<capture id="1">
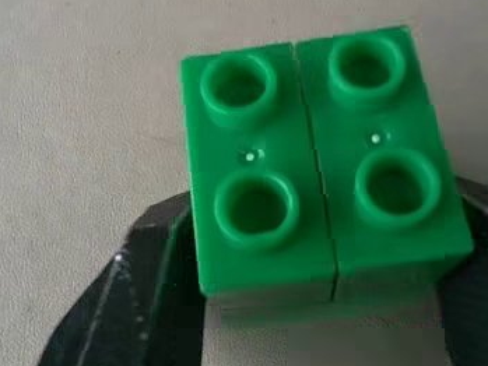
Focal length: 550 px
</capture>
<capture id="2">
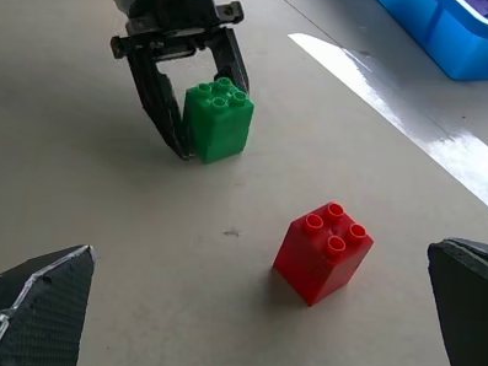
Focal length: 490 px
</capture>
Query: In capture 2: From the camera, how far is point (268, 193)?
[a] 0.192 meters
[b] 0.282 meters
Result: [b]
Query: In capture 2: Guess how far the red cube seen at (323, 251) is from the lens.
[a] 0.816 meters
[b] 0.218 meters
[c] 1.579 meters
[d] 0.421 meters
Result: [b]
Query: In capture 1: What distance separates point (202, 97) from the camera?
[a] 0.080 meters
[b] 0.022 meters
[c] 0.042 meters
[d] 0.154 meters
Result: [a]
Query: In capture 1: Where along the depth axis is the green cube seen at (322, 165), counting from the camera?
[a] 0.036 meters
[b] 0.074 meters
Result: [b]
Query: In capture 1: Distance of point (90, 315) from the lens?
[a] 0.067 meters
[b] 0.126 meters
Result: [a]
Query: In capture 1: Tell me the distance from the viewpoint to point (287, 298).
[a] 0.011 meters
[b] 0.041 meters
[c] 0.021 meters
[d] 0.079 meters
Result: [d]
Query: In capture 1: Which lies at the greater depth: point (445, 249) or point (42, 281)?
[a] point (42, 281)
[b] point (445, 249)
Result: [a]
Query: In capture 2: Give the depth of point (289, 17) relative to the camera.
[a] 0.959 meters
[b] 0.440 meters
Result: [b]
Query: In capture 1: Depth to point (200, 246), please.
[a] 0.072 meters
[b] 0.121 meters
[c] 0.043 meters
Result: [a]
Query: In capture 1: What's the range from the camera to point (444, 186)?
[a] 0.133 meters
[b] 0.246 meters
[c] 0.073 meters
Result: [c]
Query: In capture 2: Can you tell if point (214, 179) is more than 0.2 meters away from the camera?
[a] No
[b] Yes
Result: [b]
